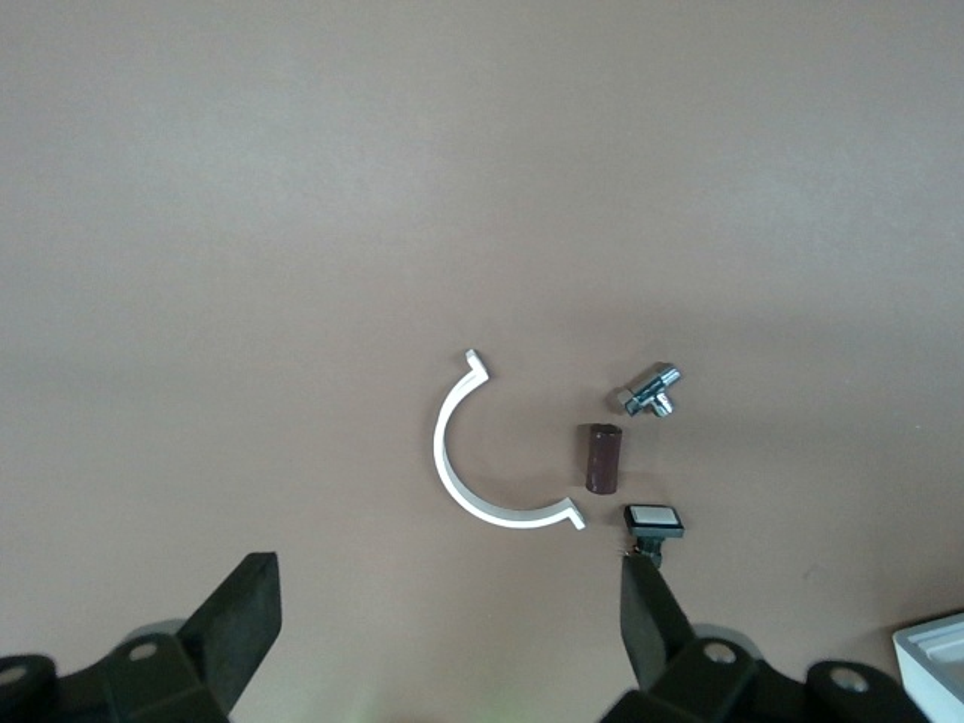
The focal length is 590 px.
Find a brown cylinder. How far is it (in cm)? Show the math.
Position in the image: (604, 457)
Edges: (602, 494), (604, 425)
Apparent size = sqrt((604 - 602)^2 + (494 - 425)^2) = 69 px
True size: about 6.6 cm
Distance = focal length * true size / apparent size = 590 * 6.6 / 69 = 56.4 cm
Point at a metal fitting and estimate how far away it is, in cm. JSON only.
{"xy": [651, 390], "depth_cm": 52.7}
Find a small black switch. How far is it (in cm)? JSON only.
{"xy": [654, 523], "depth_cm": 54.8}
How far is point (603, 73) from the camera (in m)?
0.485
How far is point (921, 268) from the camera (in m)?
0.519
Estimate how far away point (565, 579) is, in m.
0.594
